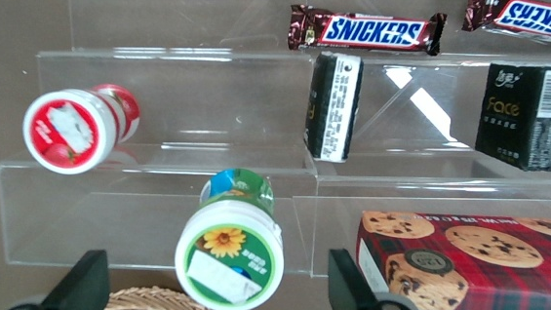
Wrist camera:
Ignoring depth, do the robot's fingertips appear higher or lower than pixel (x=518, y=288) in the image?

higher

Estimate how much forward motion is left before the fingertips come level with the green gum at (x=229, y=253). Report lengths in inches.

1

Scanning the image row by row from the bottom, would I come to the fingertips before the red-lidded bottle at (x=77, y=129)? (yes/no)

yes

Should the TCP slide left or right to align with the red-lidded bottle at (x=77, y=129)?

left

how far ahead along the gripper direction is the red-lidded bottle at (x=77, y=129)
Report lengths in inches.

4

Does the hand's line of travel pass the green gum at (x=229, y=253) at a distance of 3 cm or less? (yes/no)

yes

